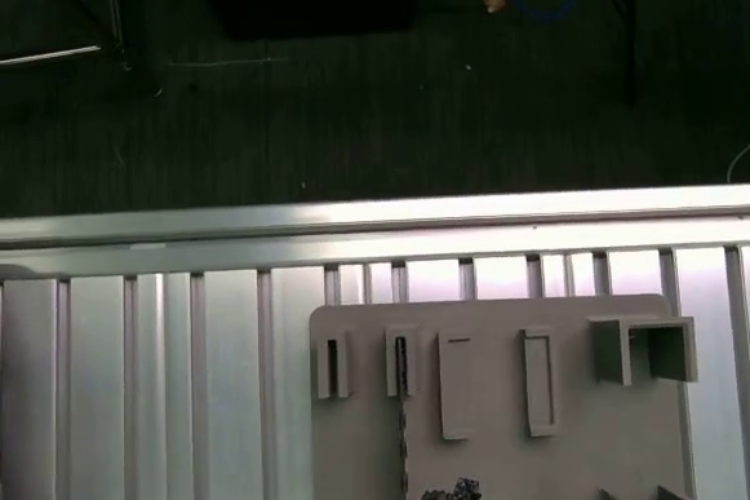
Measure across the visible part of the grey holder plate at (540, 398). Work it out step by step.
Physical size: about 20.8 cm
Edge pixels: (314, 446), (683, 436)
Size in pixels = sqrt((683 - 314)^2 + (446 - 436)^2) = 369 px
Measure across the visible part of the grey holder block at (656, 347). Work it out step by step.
Physical size: about 4.9 cm
Edge pixels: (594, 353), (693, 345)
Size in pixels = sqrt((693 - 594)^2 + (353 - 345)^2) = 99 px
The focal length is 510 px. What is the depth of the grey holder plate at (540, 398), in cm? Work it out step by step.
Depth = focal length * physical size / size in pixels = 510 * 20.8 / 369 = 28.7 cm
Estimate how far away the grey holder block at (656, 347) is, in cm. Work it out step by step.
Depth = focal length * physical size / size in pixels = 510 * 4.9 / 99 = 25.2 cm
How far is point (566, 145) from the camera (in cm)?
114.3
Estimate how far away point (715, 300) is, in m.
0.300
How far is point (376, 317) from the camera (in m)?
0.291
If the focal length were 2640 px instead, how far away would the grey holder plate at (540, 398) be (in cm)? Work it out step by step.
Depth = focal length * physical size / size in pixels = 2640 * 20.8 / 369 = 148.8 cm
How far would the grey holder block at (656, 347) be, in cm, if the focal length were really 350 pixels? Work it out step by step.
Depth = focal length * physical size / size in pixels = 350 * 4.9 / 99 = 17.3 cm
